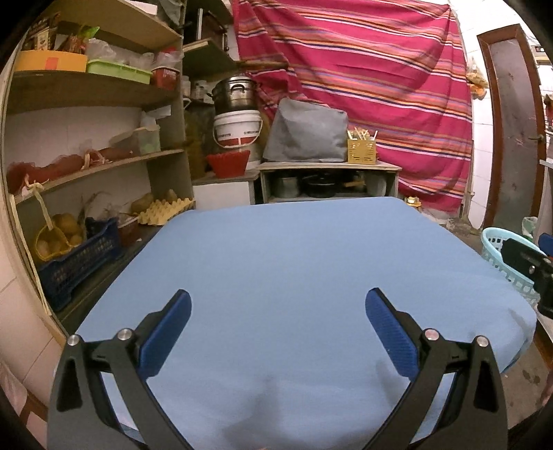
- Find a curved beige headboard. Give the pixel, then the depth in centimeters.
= Not in the image
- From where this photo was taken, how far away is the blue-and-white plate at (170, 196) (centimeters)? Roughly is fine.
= Not in view
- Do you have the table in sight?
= Yes
